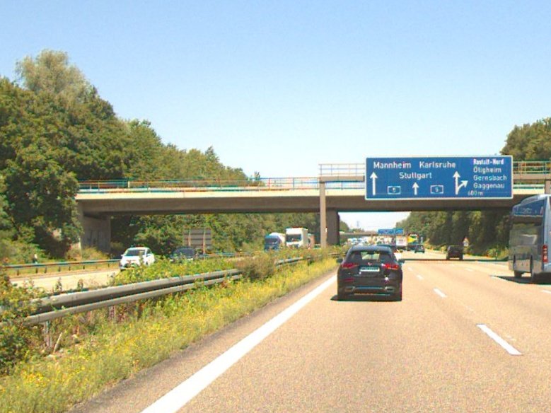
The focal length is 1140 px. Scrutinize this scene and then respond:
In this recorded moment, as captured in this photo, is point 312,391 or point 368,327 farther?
point 368,327

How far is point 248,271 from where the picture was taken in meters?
37.2

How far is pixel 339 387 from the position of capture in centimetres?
1209

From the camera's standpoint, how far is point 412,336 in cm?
1892

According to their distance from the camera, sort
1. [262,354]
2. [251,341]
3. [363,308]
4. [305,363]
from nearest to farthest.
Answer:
[305,363] < [262,354] < [251,341] < [363,308]

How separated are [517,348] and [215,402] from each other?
6.81m

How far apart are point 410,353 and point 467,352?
91 cm

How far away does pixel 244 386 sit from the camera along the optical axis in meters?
12.4

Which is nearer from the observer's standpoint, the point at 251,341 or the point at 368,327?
the point at 251,341

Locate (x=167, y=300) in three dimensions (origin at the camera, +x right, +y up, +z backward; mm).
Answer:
(-2222, -1882, -24245)

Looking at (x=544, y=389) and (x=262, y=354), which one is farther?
(x=262, y=354)

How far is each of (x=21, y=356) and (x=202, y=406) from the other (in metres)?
3.16

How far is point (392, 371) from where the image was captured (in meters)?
13.7

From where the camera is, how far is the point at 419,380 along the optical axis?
12.9 m

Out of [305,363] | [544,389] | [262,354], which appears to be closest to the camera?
[544,389]

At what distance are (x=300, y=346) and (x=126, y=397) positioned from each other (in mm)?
5821

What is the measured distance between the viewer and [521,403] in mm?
10954

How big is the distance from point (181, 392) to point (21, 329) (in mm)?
2991

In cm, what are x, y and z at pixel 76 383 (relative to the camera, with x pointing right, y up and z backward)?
(-193, -166, -1146)

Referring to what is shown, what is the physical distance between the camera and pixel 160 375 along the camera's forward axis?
44.3 ft

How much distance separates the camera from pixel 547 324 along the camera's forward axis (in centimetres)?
2201

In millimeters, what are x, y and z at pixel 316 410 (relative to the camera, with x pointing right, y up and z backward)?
(381, -1800, -10557)

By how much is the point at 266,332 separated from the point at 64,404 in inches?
356
